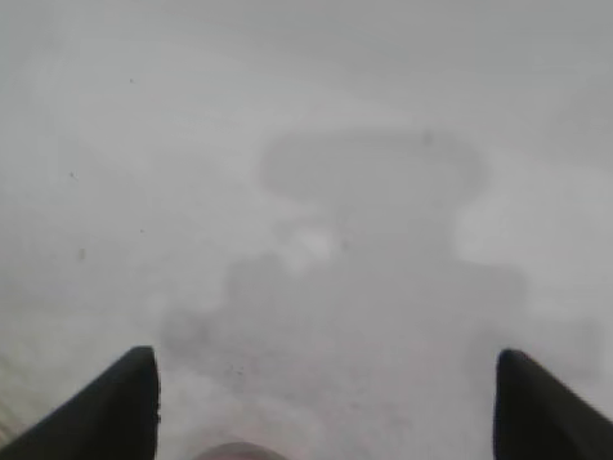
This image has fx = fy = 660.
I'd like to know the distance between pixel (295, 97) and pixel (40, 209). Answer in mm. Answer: About 107 millimeters, straight-line.
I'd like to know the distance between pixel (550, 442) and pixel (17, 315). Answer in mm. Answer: About 217 millimeters, straight-line.
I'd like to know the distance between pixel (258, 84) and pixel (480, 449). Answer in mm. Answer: About 159 millimeters, straight-line.
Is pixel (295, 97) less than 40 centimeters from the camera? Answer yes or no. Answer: yes
